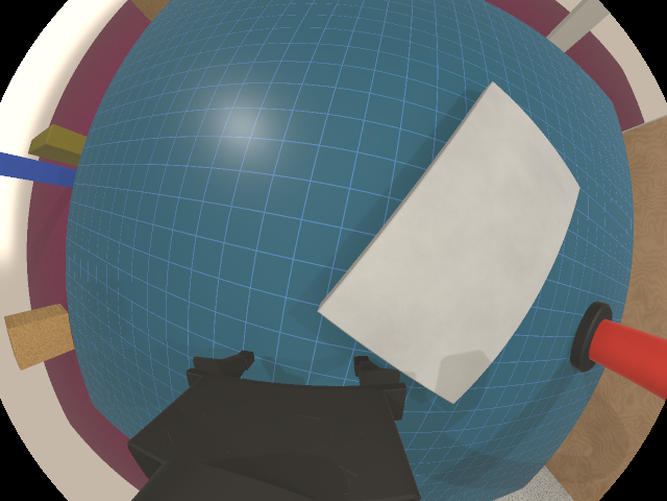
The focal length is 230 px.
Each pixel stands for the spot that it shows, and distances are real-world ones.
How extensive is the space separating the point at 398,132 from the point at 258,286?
0.149m

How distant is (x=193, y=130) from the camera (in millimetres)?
152

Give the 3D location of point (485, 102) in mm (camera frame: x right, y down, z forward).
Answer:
(116, -112, 120)

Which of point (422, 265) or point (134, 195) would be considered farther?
point (134, 195)

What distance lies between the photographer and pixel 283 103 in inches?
5.81

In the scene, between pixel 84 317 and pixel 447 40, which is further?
pixel 84 317

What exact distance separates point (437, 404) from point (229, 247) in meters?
0.212

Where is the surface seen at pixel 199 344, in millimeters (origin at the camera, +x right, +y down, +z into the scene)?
(-113, 80, 157)

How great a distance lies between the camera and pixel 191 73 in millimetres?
150

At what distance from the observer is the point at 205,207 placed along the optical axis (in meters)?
0.153

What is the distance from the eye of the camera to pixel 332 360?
152mm

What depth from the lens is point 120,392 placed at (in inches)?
6.67

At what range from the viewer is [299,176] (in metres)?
0.149

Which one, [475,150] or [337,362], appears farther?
[337,362]

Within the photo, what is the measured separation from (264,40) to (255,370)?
29.8 cm

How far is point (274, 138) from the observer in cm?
14.9

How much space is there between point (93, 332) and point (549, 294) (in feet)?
1.756

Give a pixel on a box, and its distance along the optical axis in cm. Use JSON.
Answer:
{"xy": [461, 252], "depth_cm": 12.5}
